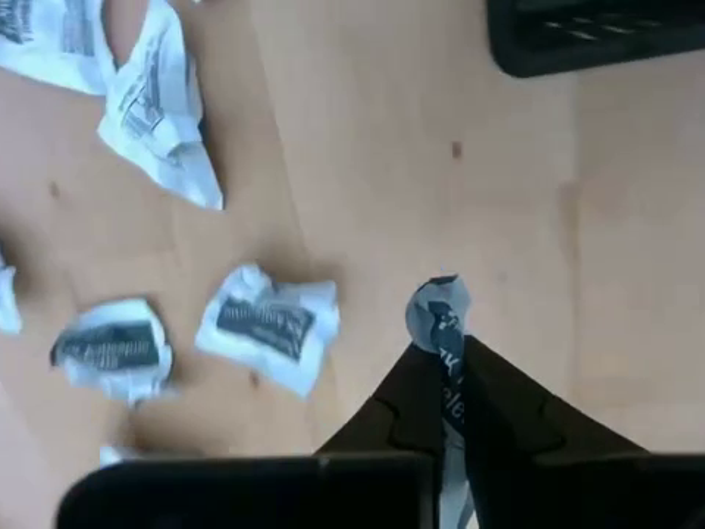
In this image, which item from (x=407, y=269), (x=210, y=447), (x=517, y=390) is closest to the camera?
(x=517, y=390)

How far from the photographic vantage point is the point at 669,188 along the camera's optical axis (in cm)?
14.2

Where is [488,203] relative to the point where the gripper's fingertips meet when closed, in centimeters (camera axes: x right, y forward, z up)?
(2.4, 4.4, 4.0)

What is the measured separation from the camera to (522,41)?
0.292 ft

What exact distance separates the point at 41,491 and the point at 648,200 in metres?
0.282

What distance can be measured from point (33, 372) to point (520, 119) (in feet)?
0.691

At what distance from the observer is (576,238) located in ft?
0.499

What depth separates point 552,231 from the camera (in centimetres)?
15.2

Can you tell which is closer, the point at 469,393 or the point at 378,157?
the point at 469,393

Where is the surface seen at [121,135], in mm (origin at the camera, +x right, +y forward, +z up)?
(-73, 158, 41)

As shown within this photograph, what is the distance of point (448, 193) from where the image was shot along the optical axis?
153 millimetres

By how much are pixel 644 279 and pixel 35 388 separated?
24.0 cm

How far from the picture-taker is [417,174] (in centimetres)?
15.2

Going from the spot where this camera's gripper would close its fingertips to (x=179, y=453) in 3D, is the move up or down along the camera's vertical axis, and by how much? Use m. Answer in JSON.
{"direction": "down", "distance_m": 0.061}

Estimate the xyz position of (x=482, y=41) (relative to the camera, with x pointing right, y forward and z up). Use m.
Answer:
(0.038, 0.135, 0.065)

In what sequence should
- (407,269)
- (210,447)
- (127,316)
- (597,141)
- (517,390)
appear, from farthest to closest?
(210,447)
(127,316)
(407,269)
(597,141)
(517,390)

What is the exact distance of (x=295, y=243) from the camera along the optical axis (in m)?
0.167

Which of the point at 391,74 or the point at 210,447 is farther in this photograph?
the point at 210,447

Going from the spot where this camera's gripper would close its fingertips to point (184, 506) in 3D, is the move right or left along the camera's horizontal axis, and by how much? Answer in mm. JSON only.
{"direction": "left", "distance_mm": 33}

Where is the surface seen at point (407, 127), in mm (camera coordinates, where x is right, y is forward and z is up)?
(17, 147, 43)

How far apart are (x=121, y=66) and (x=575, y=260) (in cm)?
15.8

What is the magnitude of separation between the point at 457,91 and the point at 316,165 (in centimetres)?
5.0

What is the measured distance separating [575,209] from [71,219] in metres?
0.173

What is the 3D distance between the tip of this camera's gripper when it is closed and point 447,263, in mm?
59

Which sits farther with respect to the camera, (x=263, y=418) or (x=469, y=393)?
(x=263, y=418)

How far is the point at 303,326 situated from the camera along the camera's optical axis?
0.165 m

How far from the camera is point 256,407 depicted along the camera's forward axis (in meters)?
0.196
